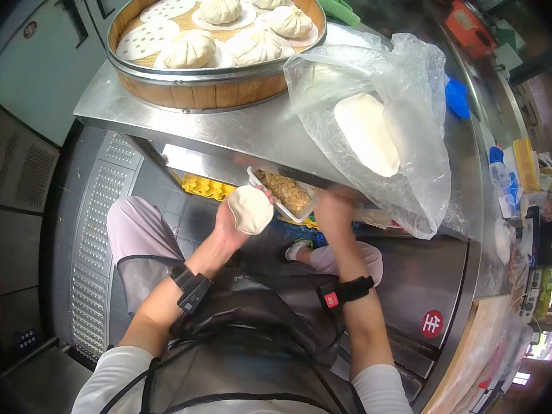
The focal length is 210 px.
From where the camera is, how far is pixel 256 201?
44.2 cm

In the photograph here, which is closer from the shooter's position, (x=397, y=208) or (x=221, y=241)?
(x=397, y=208)

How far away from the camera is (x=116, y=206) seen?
1.347 feet

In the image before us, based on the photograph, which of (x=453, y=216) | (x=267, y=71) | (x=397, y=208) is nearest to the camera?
(x=267, y=71)

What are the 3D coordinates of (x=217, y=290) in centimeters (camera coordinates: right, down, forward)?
(-13.7, 19.6, 45.6)

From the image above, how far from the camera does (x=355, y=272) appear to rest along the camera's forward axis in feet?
1.118

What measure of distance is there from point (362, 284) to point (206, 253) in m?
0.282

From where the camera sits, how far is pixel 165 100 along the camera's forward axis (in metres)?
0.182

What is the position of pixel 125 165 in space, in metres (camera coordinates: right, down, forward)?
(-0.752, -0.202, 0.849)

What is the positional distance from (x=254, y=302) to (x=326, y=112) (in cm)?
37.4

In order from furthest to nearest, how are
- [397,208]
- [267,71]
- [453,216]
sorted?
1. [453,216]
2. [397,208]
3. [267,71]

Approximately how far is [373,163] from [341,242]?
0.161 m

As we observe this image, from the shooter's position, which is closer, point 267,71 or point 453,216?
point 267,71

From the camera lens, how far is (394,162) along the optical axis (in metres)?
0.256

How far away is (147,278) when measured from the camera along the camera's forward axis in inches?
14.79

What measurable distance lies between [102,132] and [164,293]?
1.072 meters

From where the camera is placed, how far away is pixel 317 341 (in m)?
0.409

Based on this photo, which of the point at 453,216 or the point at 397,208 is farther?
the point at 453,216

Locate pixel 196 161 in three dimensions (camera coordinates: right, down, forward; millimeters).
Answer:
(-207, -118, 520)

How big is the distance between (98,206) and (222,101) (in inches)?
40.71

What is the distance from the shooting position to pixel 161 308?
280 millimetres

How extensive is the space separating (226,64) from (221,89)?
44 mm

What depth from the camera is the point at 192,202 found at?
917 mm
